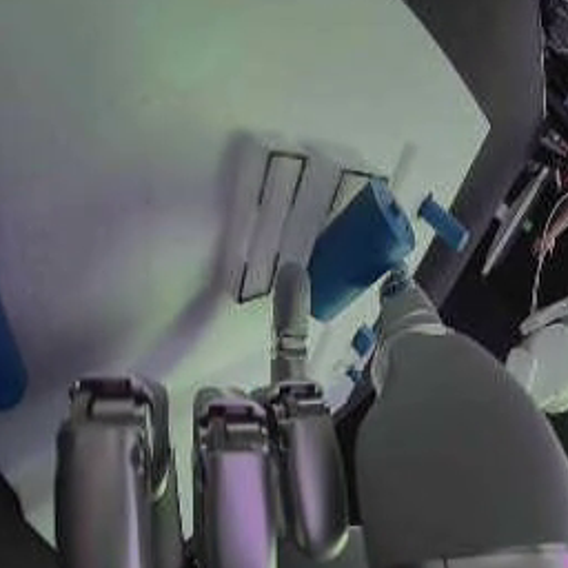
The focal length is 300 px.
1. Determine the distance from the spot at column 340, row 114 to the spot at column 178, row 100. (in millimeters) Number only.
73
2. Tell me: the spot at column 178, row 100 or the spot at column 136, row 318, which is nearer the camera?
spot at column 178, row 100
3. depth from camera for the spot at column 203, row 227
(in millimeters) Number only.
114
4. How far is the spot at column 438, row 38 from where the picture was taken (millimeters)? Number only.
137
5. Between the spot at column 340, row 114 and the spot at column 504, row 52, what's closest to the camera?
spot at column 340, row 114
6. Estimate the distance from the camera to the spot at column 491, row 167. (in millimeters) Number only.
334
